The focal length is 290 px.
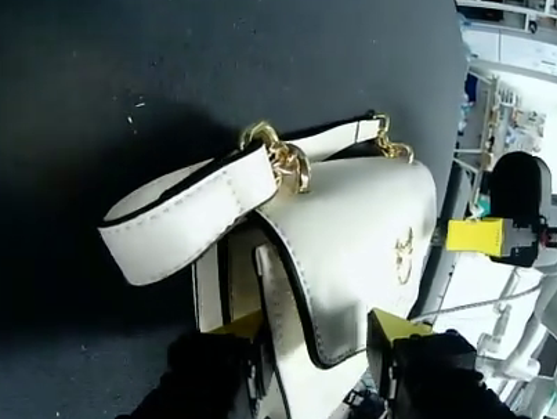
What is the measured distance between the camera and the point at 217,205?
0.260 feet

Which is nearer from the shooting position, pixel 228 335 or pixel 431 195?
pixel 228 335

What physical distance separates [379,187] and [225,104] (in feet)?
0.29

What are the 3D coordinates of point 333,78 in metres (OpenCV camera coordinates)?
(0.033, -0.083, 0.169)

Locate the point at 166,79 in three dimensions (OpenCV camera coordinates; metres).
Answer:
(-0.042, -0.046, 0.094)

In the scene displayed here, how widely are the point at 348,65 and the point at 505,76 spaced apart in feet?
15.86

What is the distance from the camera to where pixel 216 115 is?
0.378 ft

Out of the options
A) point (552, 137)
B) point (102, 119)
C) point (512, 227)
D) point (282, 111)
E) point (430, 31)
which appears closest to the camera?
point (102, 119)

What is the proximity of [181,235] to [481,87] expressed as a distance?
5.17 m

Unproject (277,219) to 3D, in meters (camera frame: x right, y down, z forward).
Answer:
(0.000, 0.003, 0.094)

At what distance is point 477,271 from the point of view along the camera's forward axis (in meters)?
3.63

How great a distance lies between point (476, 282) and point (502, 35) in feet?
11.89

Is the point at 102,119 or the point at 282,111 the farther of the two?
the point at 282,111

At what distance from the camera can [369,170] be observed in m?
0.16

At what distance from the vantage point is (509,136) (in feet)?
11.75

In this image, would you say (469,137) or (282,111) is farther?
(469,137)

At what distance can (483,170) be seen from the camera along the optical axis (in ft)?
11.92

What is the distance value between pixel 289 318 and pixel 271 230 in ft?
0.11

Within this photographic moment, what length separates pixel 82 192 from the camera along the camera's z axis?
0.08 m

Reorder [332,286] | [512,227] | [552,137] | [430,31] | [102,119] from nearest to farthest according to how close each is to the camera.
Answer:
[102,119] < [332,286] < [512,227] < [430,31] < [552,137]

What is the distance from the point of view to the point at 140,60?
0.273 feet

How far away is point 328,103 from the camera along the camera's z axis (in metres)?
0.17

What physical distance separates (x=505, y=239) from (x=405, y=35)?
0.22m
